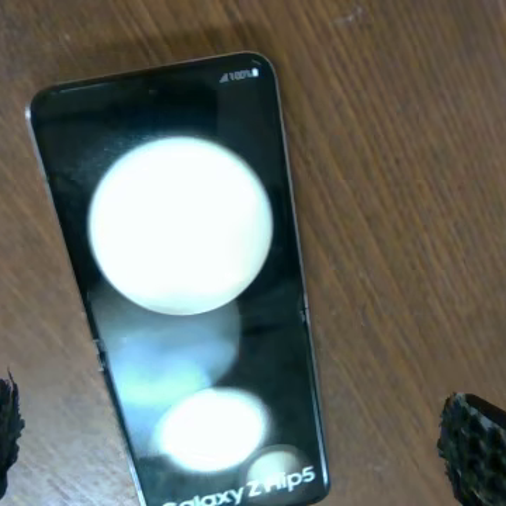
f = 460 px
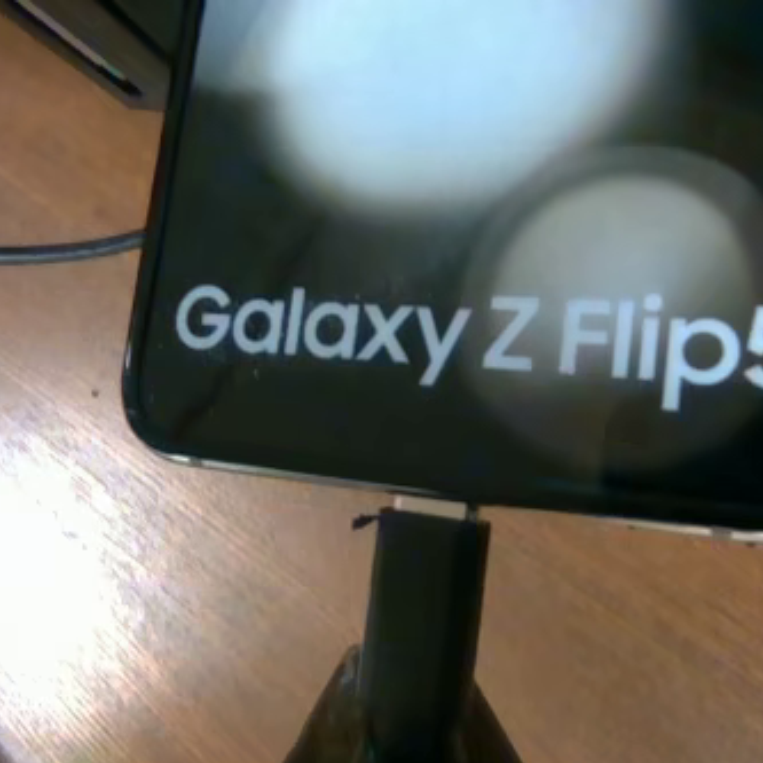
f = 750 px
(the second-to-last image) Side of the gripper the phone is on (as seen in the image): left
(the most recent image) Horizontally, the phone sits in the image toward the right.
